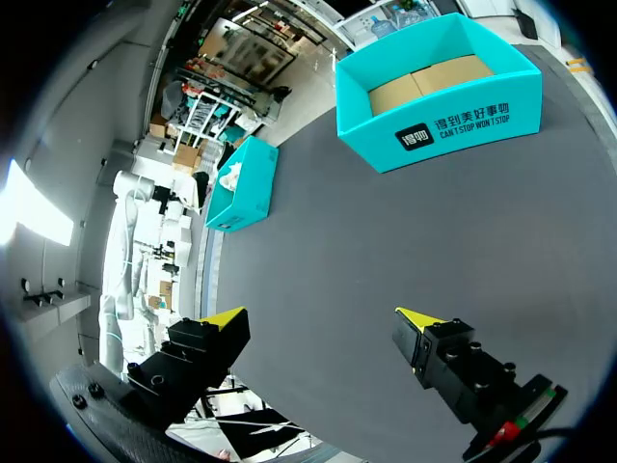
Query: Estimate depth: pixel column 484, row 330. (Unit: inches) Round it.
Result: 8 inches
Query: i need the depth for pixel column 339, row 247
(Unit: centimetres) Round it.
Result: 44 centimetres
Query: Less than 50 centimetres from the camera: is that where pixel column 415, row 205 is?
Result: yes
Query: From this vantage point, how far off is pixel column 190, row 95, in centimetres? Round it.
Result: 219 centimetres
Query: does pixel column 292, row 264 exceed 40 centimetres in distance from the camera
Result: yes
